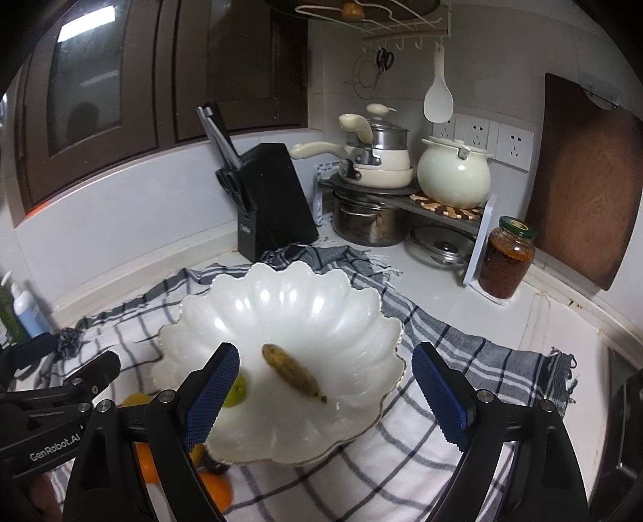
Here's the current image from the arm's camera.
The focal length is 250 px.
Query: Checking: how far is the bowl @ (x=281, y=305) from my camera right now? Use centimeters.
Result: 36.2cm
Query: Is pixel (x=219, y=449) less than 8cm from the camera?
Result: no
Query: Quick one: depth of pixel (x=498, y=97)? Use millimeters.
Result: 332mm
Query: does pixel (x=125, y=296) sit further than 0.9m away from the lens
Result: no
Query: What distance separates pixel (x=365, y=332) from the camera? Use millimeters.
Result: 311mm
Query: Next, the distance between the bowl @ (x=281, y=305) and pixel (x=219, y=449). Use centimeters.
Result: 22.9cm
